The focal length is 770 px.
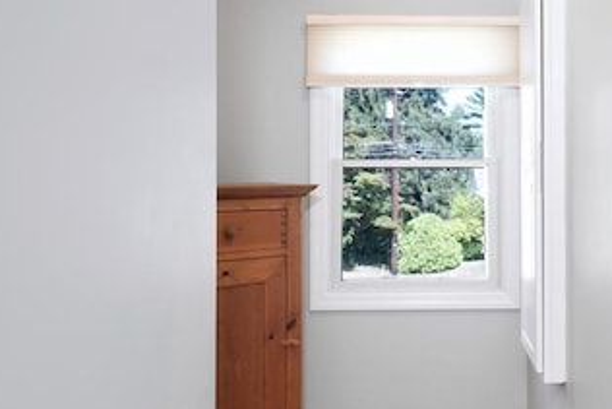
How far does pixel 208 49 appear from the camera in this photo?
1311mm

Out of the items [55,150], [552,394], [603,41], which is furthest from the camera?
[552,394]

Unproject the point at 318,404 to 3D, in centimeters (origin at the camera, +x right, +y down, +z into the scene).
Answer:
(6, 88, 336)

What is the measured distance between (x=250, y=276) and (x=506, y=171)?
1271mm

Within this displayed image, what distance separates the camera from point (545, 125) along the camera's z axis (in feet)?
7.44

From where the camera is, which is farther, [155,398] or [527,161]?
[527,161]

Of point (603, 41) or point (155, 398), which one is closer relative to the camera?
point (155, 398)

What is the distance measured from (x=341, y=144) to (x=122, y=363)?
2668 millimetres

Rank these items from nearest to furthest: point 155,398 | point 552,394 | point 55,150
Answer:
point 55,150
point 155,398
point 552,394

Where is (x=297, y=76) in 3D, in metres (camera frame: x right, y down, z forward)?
(-0.03, -0.55, 3.46)

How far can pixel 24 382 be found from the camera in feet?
2.24

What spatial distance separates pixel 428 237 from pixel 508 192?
41 cm

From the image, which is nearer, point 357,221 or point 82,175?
point 82,175

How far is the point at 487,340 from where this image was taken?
332 cm

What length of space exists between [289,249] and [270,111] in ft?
2.30

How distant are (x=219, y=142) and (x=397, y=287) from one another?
1.01 meters

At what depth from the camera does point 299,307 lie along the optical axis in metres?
3.06

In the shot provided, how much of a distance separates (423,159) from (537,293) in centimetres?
128

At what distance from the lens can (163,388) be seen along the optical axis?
1063mm

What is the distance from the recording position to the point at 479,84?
3334 millimetres

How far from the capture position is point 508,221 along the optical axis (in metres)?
3.38

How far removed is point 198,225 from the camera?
1237 millimetres

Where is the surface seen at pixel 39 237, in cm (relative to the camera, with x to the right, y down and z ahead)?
(-24, 3, 73)
